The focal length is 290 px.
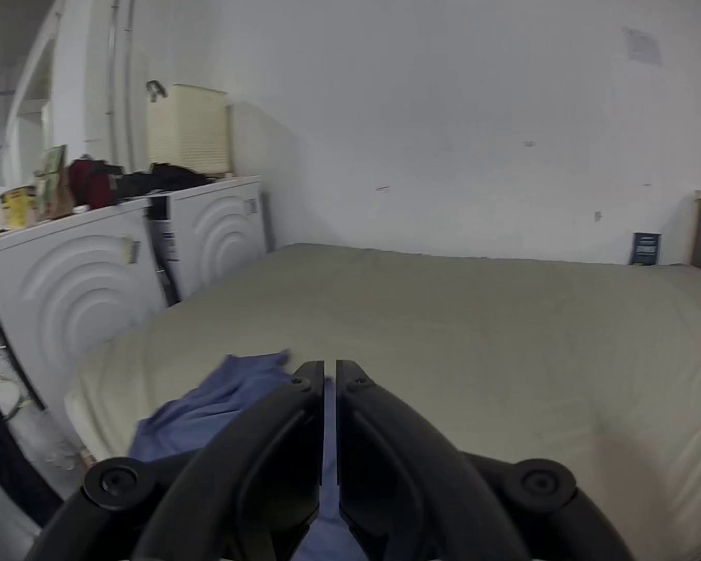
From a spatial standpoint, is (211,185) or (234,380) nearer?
(234,380)

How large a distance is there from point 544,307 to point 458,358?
35.4 cm

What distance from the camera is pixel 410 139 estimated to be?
3.782 feet

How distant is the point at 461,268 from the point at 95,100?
2120 millimetres

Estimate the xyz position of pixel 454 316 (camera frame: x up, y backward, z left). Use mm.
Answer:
(-98, -739, -271)

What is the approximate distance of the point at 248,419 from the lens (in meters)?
0.073

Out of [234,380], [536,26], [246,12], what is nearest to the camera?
[234,380]

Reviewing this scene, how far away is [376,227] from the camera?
136.5 centimetres

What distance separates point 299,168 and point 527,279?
3.763ft

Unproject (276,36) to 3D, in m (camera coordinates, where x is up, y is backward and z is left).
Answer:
(1.255, -1.120, 0.376)

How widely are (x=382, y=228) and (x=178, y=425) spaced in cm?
115.4

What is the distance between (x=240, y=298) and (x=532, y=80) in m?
1.392

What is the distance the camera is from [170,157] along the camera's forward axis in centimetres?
110.1

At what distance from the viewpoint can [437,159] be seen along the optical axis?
3.749ft

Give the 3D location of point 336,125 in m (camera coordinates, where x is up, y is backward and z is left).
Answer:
(0.721, -1.236, 0.058)

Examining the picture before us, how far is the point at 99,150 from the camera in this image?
3.799ft

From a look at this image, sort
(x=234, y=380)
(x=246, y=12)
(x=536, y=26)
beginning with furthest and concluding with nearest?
1. (x=246, y=12)
2. (x=536, y=26)
3. (x=234, y=380)

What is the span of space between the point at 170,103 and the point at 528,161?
5.293 feet

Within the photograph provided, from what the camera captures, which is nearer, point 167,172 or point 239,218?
point 167,172

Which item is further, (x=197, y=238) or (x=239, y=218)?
(x=239, y=218)

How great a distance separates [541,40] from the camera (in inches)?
29.86

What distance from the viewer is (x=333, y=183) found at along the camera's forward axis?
135.9cm

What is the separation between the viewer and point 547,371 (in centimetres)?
50.1
